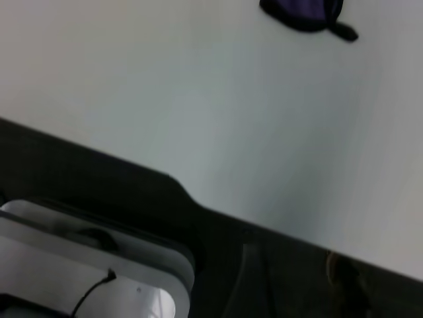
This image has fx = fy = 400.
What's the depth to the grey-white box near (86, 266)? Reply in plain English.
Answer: Its depth is about 0.82 meters.
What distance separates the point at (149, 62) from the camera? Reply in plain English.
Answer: Roughly 0.50 meters from the viewpoint.
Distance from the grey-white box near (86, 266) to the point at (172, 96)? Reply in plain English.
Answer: Estimated: 0.47 meters.
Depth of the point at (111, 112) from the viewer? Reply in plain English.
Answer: I'd say 0.50 meters.
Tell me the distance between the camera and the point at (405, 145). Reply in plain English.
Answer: I'd estimate 0.50 meters.
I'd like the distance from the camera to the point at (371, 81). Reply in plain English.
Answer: About 0.50 meters from the camera.
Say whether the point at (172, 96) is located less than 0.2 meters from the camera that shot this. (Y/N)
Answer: N
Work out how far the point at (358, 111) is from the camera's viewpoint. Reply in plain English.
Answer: Maybe 0.50 meters.
